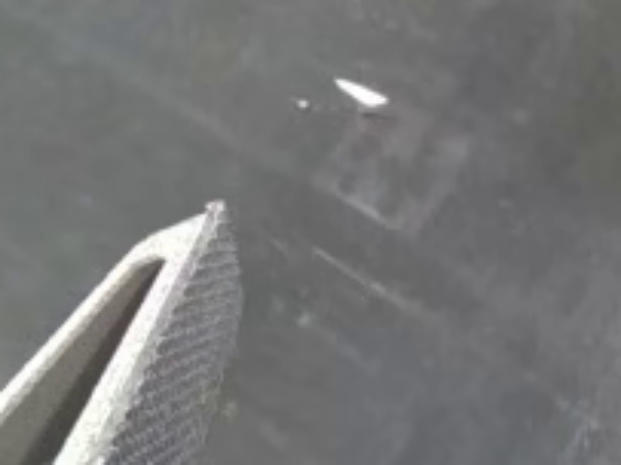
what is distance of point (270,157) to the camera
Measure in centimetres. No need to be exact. approx. 41 centimetres
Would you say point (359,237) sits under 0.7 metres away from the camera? yep
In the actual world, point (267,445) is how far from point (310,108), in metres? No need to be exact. approx. 0.13 metres
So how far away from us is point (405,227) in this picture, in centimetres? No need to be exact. approx. 38 centimetres
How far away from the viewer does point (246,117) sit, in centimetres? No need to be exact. approx. 42 centimetres
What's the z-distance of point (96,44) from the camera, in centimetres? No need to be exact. approx. 46 centimetres
